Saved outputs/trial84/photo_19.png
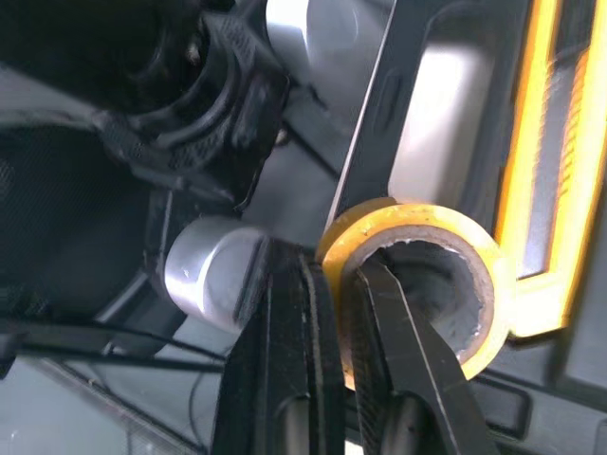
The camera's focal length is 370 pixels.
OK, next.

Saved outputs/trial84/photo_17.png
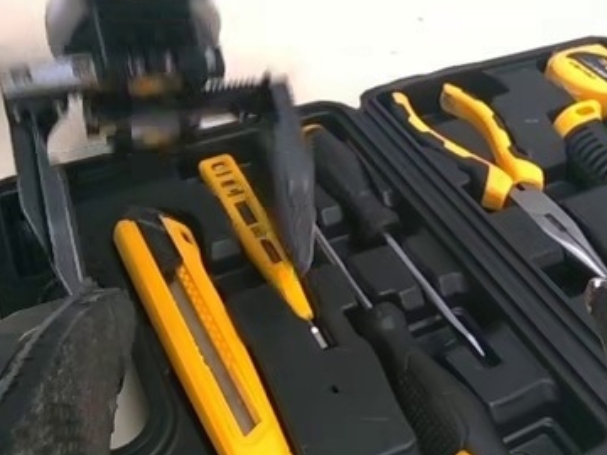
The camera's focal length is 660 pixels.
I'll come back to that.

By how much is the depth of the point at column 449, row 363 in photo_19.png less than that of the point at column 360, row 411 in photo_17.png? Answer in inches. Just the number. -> 6.6
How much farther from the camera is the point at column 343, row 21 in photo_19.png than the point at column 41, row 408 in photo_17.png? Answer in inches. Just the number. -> 10.3
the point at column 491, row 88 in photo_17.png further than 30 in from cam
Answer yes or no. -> no
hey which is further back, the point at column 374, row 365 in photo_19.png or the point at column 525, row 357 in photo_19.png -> point at column 525, row 357 in photo_19.png
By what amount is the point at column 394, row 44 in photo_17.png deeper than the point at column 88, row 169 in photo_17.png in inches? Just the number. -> 5.6
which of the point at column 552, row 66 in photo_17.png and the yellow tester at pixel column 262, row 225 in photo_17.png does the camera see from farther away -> point at column 552, row 66 in photo_17.png
